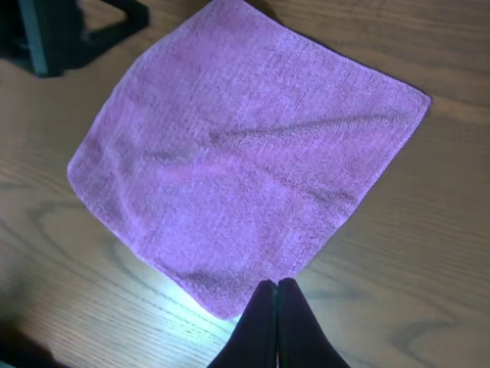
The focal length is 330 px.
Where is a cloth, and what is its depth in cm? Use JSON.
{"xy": [249, 133], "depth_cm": 34.3}
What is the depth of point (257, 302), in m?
0.078
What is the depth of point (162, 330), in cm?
37.2
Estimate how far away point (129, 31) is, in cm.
25.1
